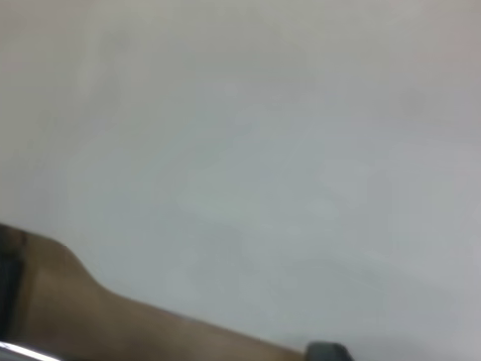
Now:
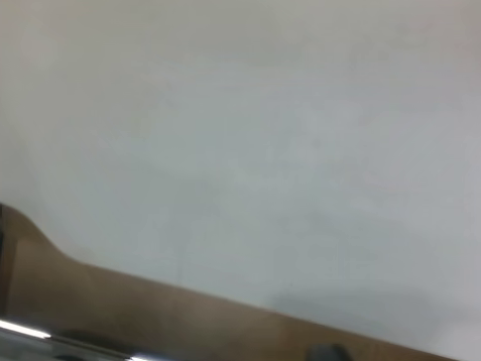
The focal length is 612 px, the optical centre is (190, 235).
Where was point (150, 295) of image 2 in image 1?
[162, 330]
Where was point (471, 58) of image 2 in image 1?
[471, 129]
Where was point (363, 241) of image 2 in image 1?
[368, 287]
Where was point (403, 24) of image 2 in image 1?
[411, 96]
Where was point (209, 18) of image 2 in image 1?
[238, 82]
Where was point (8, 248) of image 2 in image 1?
[28, 277]
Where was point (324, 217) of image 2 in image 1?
[333, 263]
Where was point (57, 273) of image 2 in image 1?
[73, 304]
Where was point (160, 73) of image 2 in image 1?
[192, 127]
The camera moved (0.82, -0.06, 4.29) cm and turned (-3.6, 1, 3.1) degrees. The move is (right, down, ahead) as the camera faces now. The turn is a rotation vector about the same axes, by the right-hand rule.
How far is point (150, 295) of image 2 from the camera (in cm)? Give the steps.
In image 1: (162, 330)
Lens distortion: small
Without the rotation = (162, 330) rotated by (3.6, -1, -3.1) degrees = (156, 293)
Shift in x = 156 − 150 = 6 px, too small to triangulate
Depth ≈ 126.4 cm
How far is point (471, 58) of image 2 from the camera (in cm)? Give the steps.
In image 1: (471, 129)
Lens distortion: small
Without the rotation = (471, 129) rotated by (3.6, -1, -3.1) degrees = (455, 75)
Shift in y = 75 − 58 = 17 px
Pixels from centre = 75 − 235 = -160 px
Depth = (focal length × move down − pixels from centre × move ahead) ÷ shift = (612 × (-0.06) − (-160) × 4.29) ÷ 17 = (-36.72 − (-686.4)) ÷ 17 = 649.68 ÷ 17 = 38.2 cm
